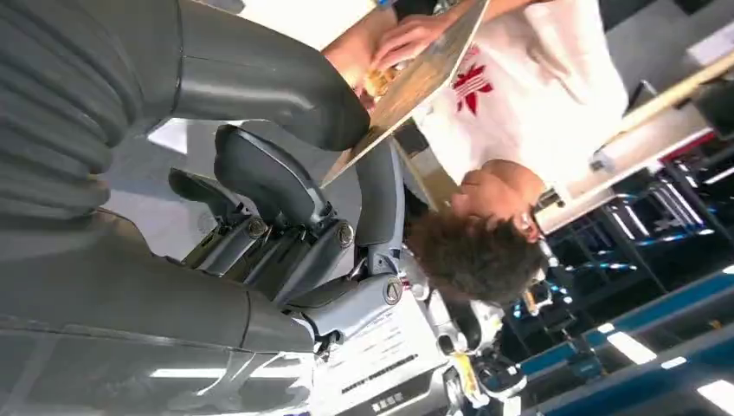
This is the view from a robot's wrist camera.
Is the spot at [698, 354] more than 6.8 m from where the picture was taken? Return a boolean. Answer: false
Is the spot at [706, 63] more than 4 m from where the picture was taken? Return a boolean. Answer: false
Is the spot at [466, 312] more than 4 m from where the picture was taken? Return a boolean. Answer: false
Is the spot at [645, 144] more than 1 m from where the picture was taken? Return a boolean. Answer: true
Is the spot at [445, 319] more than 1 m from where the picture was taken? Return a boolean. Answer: true
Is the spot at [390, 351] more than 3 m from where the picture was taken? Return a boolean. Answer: true
